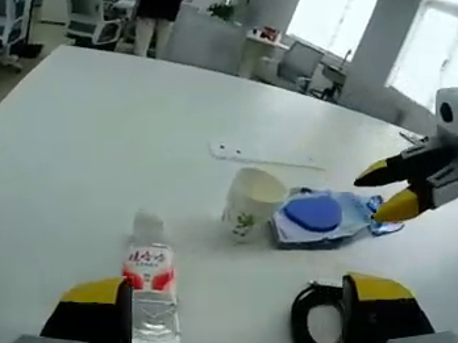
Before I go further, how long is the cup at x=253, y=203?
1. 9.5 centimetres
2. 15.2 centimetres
1.
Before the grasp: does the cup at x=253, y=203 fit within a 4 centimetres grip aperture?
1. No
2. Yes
1.
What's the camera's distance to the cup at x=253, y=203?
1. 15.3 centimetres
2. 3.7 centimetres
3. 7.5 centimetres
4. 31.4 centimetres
4.
